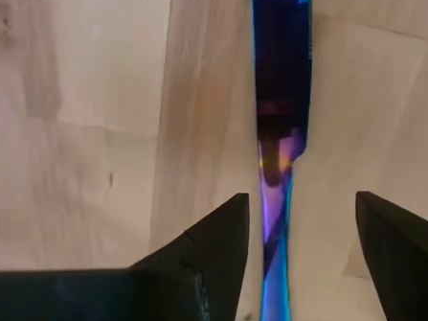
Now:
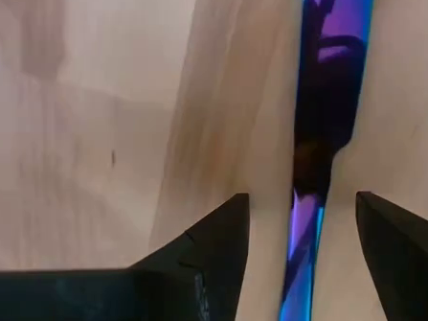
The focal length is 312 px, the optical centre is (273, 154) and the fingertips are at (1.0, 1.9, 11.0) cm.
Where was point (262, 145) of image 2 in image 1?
[233, 158]
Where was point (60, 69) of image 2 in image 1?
[59, 110]
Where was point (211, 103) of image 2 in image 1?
[187, 130]
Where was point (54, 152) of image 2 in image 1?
[60, 177]
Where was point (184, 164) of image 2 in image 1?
[170, 179]
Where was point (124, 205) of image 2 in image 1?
[124, 215]
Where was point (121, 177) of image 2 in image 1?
[118, 193]
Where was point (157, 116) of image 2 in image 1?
[144, 142]
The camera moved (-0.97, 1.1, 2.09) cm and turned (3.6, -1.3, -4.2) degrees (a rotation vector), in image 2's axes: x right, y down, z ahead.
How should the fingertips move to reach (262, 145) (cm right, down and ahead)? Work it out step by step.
Same point in image 1: (233, 158)
Lens distortion: small
Corrected for the turn = (233, 158) rotated by (-3.6, 1.3, 4.2) degrees = (239, 175)
Parallax in y = 175 - 145 = 30 px
Pixels from centre = 175 - 154 = 21 px
Depth = (focal length × move down - pixels from centre × move ahead) / parallax = (312 × 1.1 - 21 × 2.09) / 30 = (343.2 - 43.89) / 30 = 299.31 / 30 = 10.0 cm
Right of the camera = (x - centre x) × depth / focal length = (262 - 273) × 10.0 / 312 = -0.4 cm
Down from the camera = (y - centre y) × depth / focal length = (145 - 154) × 10.0 / 312 = -0.3 cm
Offset = (right, down, depth) - fingertips = (-0.4, -0.3, 10.0) - (1.0, 1.9, 11.0) = (-1.4, -2.2, -1.0) cm
Would closing now pinch that exact spot? no
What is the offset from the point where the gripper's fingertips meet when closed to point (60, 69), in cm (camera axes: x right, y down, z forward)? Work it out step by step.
Same point in image 1: (59, 110)
Lens distortion: small
Corrected for the turn = (59, 110) rotated by (-3.6, 1.3, 4.2) degrees = (74, 115)
Parallax in y = 115 - 69 = 46 px
Pixels from centre = 115 - 154 = -39 px
Depth = (focal length × move down - pixels from centre × move ahead) / parallax = (312 × 1.1 - (-39) × 2.09) / 46 = (343.2 - (-81.51)) / 46 = 424.71 / 46 = 9.2 cm
Right of the camera = (x - centre x) × depth / focal length = (60 - 273) × 9.2 / 312 = -6.3 cm
Down from the camera = (y - centre y) × depth / focal length = (69 - 154) × 9.2 / 312 = -2.5 cm
Offset = (right, down, depth) - fingertips = (-6.3, -2.5, 9.2) - (1.0, 1.9, 11.0) = (-7.3, -4.4, -1.8) cm
Would closing now pinch that exact spot? no
